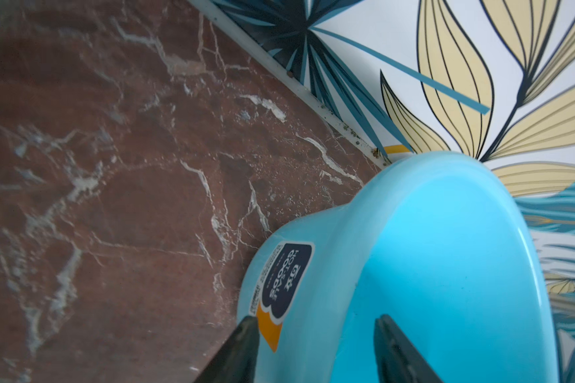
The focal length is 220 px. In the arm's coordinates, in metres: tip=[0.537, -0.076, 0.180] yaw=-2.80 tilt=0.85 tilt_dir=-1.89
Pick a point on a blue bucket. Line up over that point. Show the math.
Blue bucket: at (423, 253)
Spot straight below the gripper: (276, 302)
Gap right in the picture ~ 0.147 m
Gap up in the picture ~ 0.020 m
Picture right, in the arm's axes = (cos(yaw), sin(yaw)) = (cos(-2.80), sin(-2.80)) = (-0.942, -0.335)
Picture up, in the arm's axes = (-sin(yaw), cos(yaw)) = (0.335, -0.942)
Move = gap right * picture right + gap up * picture up = 0.147 * (-0.942, -0.335) + 0.020 * (0.335, -0.942) = (-0.132, -0.068) m
Target = tip + move = (0.537, -0.076) + (-0.132, -0.068) = (0.405, -0.144) m
Distance to move = sqrt((-0.132)**2 + (-0.068)**2) = 0.148 m
Already lined up (within 0.02 m)? 0.148 >= 0.02, so no
